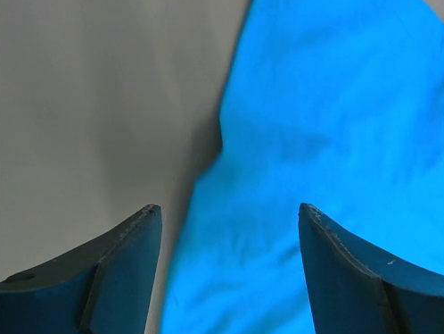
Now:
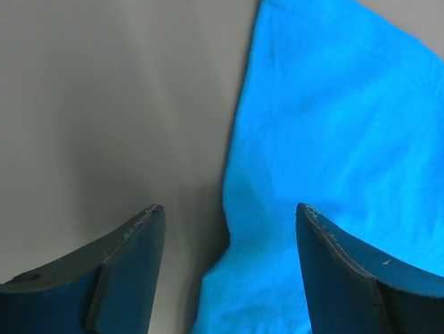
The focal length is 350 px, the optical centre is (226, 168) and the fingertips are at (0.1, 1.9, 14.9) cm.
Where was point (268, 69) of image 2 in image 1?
[271, 7]
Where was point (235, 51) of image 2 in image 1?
out of view
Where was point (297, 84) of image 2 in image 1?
[297, 23]
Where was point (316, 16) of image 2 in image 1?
out of view
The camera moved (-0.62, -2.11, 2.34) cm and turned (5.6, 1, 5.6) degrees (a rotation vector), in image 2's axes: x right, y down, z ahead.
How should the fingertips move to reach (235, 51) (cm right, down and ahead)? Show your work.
Same point in image 1: out of view, so can't triangulate
Depth ~ 15.3 cm
Right of the camera = (x - centre x) * depth / focal length = (235 - 226) * 15.3 / 350 = 0.4 cm
Down from the camera = (y - centre y) * depth / focal length = (51 - 168) * 15.3 / 350 = -5.1 cm
Offset = (right, down, depth) - fingertips = (0.4, -5.1, 15.3) - (0.1, 1.9, 14.9) = (0.3, -7.0, 0.4) cm
Would the fingertips close on that exact spot? no
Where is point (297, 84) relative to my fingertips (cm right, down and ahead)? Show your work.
Same point in image 1: (297, 23)
Lens distortion: small
Corrected for the turn = (297, 23) rotated by (-5.6, -1, -5.6) degrees = (276, 56)
Disparity in y = 56 - 84 = -28 px
Pixels from centre = 56 - 168 = -112 px
Depth = (focal length * move down - pixels from centre * move ahead) / disparity = (350 * (-2.11) - (-112) * 2.34) / (-28) = (-738.5 - (-262.08)) / (-28) = -476.42 / (-28) = 17.0 cm
Right of the camera = (x - centre x) * depth / focal length = (297 - 226) * 17.0 / 350 = 3.4 cm
Down from the camera = (y - centre y) * depth / focal length = (84 - 168) * 17.0 / 350 = -4.1 cm
Offset = (right, down, depth) - fingertips = (3.4, -4.1, 17.0) - (0.1, 1.9, 14.9) = (3.3, -6.0, 2.1) cm
Would the fingertips close on that exact spot? no
